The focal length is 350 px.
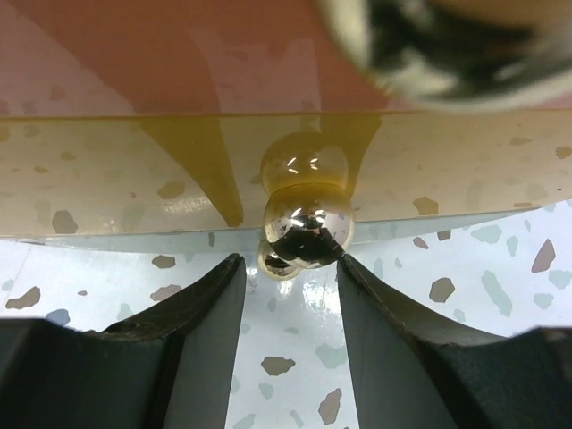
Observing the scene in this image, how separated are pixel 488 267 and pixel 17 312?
295mm

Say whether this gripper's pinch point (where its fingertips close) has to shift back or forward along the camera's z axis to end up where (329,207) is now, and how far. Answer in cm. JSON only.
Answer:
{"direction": "back", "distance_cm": 6.0}

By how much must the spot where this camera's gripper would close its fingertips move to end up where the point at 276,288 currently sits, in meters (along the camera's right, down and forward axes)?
(-0.009, 0.024, 0.070)

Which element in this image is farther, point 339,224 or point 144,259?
point 144,259

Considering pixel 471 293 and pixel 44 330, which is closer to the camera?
pixel 44 330

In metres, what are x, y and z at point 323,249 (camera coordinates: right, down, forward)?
(0.008, 0.008, 0.091)

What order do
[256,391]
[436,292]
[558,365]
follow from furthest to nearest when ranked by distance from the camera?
1. [436,292]
2. [256,391]
3. [558,365]

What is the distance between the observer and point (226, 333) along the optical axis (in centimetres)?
11.0

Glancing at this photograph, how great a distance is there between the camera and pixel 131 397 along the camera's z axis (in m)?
0.054

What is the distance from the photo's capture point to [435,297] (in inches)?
8.98

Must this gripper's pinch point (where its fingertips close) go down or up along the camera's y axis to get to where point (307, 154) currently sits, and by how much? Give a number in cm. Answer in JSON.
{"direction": "up", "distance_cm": 3.5}

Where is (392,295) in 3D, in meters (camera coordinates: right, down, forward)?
(0.028, 0.021, 0.097)

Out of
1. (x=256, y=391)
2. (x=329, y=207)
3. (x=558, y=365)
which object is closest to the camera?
(x=558, y=365)

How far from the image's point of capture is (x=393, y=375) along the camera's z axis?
2.75 inches

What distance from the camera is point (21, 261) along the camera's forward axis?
207 millimetres

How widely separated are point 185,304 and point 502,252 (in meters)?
0.227

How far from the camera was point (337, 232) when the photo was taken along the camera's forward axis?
0.090 m

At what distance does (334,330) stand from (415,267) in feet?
0.220

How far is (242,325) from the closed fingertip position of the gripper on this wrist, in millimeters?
83

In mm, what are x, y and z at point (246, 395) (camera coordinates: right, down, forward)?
(-27, 103, 205)

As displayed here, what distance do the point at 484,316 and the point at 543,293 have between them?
47mm

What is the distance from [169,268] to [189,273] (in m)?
0.013

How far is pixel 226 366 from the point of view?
0.365 feet

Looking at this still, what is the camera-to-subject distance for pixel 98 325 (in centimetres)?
20.4

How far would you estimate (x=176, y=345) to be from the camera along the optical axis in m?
0.065

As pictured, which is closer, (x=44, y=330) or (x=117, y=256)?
(x=44, y=330)
